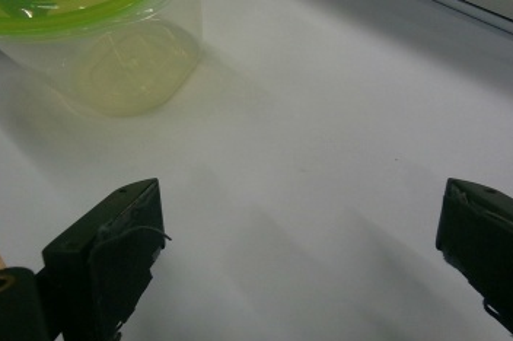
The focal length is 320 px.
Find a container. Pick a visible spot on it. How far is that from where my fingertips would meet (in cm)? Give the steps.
Where the fingertips would meet: pixel (297, 193), depth ≈ 11.2 cm
Container: pixel (110, 48), depth ≈ 18.3 cm
Ahead = object depth - fingertip depth = 18.3 - 11.2 = 7.1 cm
Right of the fingertips ≈ -10.3 cm
Down from the fingertips ≈ -8.0 cm
Straight-line distance = √(ahead² + right² + down²) = √(7.1² + (-10.3)² + (-8.0)²) = 14.8 cm
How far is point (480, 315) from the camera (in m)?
0.109
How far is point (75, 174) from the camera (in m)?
0.144
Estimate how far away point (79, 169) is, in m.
0.145
